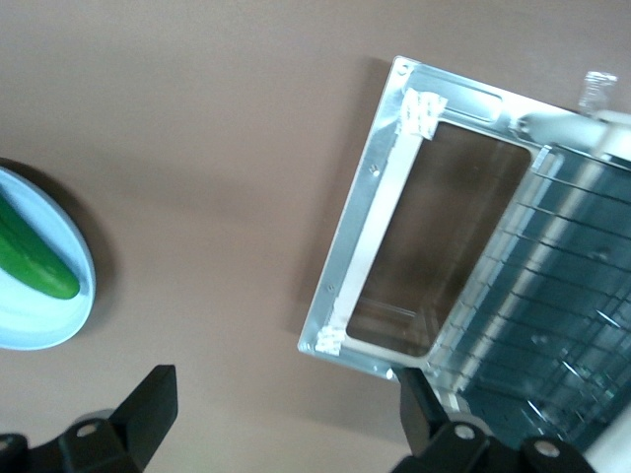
Q: Which is further into the scene, the plate at (x=40, y=314) or the surface at (x=129, y=206)?
A: The plate at (x=40, y=314).
Q: Pick the nearer of the surface at (x=509, y=306) and the surface at (x=133, y=350).
A: The surface at (x=509, y=306).
Q: i need the depth for the surface at (x=607, y=455)
A: 33cm.
Q: does the surface at (x=177, y=205) sit further than 90cm away from the lens
A: No.
Q: Tell me the distance between the camera and the surface at (x=17, y=371).
A: 49cm.
